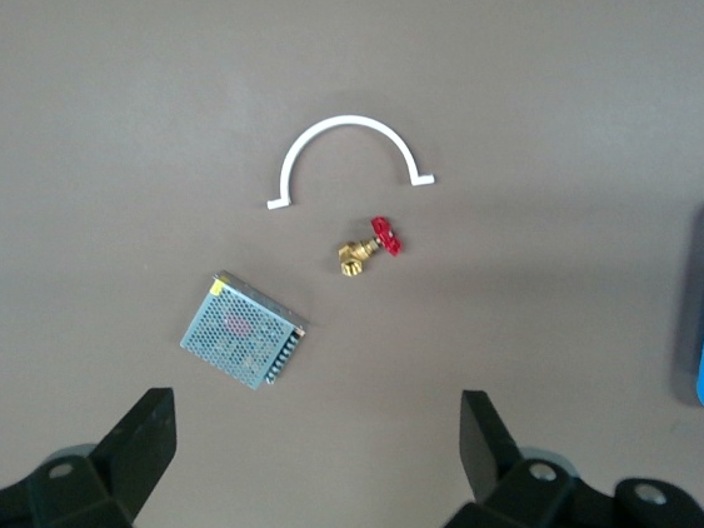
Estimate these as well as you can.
Work out where to send the fingers, relative to themselves, to reach the white curved clip at (350, 119).
[a] right by 1 centimetre, then down by 16 centimetres, then forward by 41 centimetres [b] right by 1 centimetre, then up by 16 centimetres, then forward by 41 centimetres
b
